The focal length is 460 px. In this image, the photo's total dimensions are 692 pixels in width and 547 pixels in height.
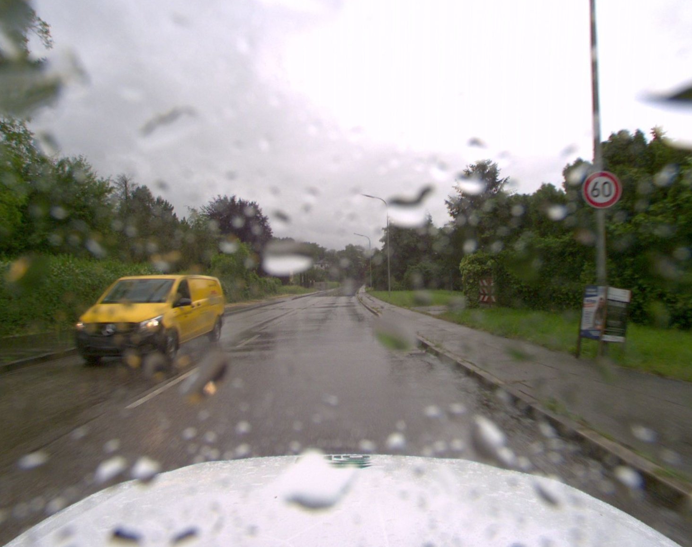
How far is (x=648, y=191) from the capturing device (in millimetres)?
11406

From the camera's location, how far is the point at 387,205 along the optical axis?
3841cm

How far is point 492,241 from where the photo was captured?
19.2 metres

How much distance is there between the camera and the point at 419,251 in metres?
74.8

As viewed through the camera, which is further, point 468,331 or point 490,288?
point 490,288

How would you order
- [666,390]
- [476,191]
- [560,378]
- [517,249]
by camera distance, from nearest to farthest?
[666,390], [560,378], [517,249], [476,191]

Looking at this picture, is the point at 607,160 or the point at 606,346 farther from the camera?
the point at 607,160

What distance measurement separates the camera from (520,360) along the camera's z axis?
8.04 meters

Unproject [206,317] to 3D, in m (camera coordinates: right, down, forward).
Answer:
(-3.70, 1.16, 11.97)

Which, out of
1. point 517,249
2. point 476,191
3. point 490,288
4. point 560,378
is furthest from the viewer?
point 476,191

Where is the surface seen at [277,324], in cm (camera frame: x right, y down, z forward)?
(-276, 203, 1807)

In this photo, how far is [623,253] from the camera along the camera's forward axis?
1268cm

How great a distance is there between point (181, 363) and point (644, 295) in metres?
11.3

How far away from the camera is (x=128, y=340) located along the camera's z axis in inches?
375

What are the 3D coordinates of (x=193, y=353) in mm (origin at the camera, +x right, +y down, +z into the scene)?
(-3656, 1881, 10723)

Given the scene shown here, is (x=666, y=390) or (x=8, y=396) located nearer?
(x=666, y=390)

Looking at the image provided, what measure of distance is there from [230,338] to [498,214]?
37.5ft

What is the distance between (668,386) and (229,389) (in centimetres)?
578

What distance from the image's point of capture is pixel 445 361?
9.23 meters

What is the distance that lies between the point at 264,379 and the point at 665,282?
9597mm

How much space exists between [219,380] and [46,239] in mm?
17631

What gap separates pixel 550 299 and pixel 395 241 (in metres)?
59.7

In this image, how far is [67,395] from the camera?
6548 millimetres
